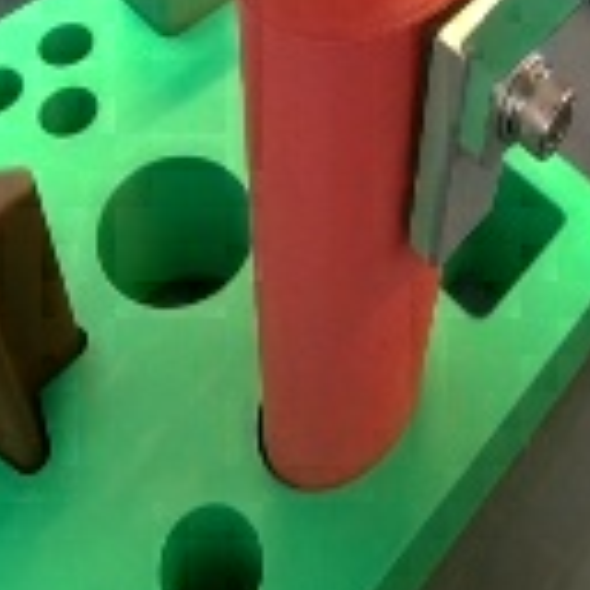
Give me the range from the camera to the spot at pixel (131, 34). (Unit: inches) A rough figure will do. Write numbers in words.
Twelve inches.
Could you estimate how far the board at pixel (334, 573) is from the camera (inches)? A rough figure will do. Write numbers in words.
Seven inches.
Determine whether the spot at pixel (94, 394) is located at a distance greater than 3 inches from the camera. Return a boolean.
True
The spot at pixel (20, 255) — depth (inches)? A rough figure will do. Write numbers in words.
Seven inches.
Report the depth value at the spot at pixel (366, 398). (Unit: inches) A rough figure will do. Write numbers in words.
Seven inches.
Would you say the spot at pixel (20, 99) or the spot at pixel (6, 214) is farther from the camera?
The spot at pixel (20, 99).
